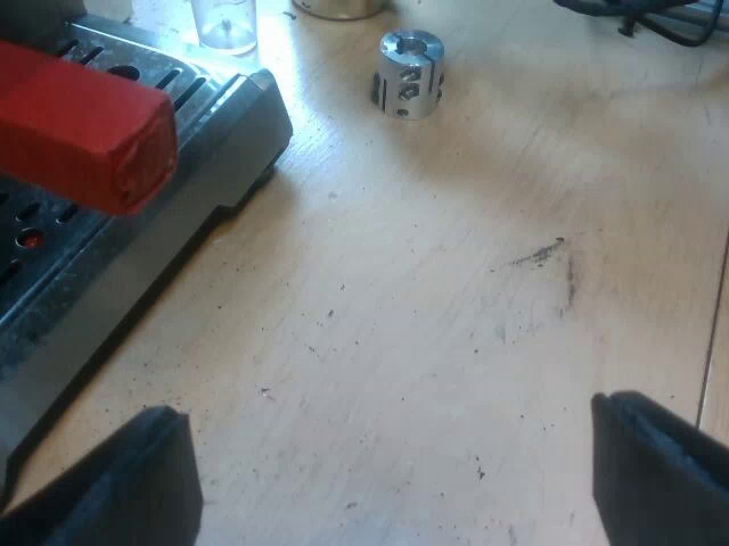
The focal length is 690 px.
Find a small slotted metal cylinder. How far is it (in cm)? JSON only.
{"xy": [408, 80], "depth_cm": 42.3}
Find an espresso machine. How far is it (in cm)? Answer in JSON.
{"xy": [80, 281], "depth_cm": 27.9}
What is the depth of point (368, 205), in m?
0.39
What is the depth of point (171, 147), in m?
0.13
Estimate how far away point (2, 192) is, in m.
0.30
